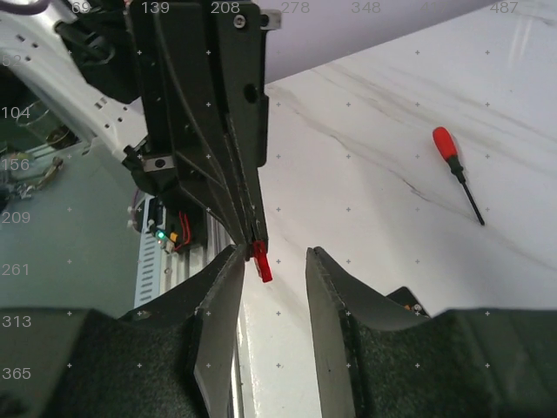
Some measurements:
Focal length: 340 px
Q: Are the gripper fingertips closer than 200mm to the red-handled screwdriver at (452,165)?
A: no
